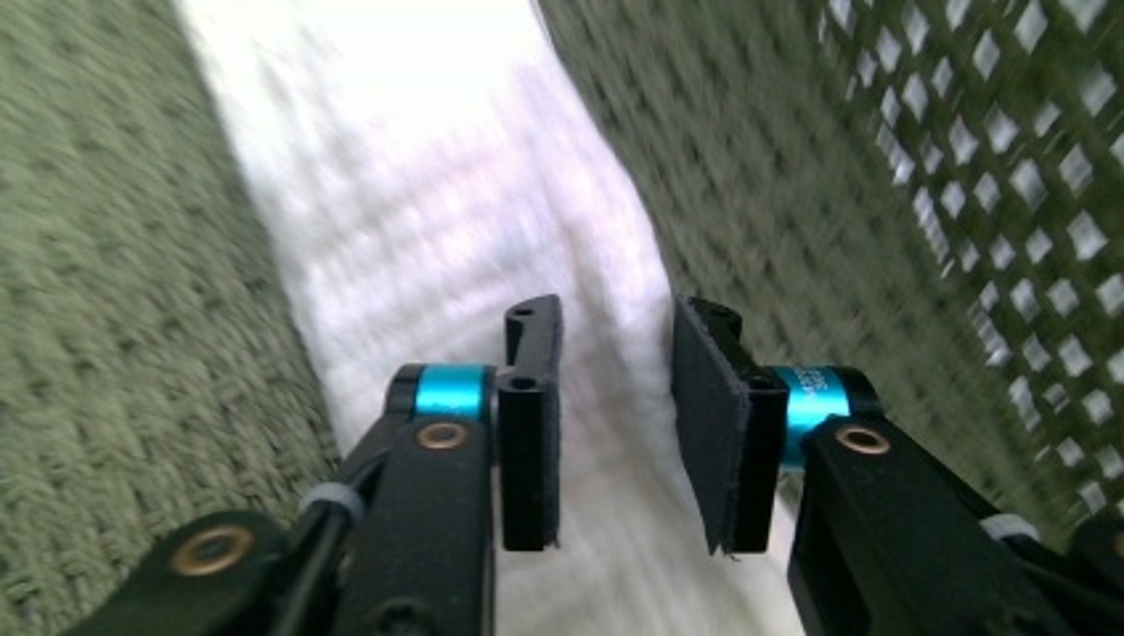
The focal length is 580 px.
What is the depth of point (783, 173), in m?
0.146
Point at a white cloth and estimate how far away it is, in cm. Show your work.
Position in the image: (444, 192)
Endpoints: (325, 393), (654, 238)
Size in pixels = √((654 − 325)² + (393 − 238)²) = 364 px
Real size ≈ 8.5 cm
Depth = focal length × real size / size in pixels = 580 × 8.5 / 364 = 13.5 cm
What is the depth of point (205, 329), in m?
0.135
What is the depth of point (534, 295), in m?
0.128
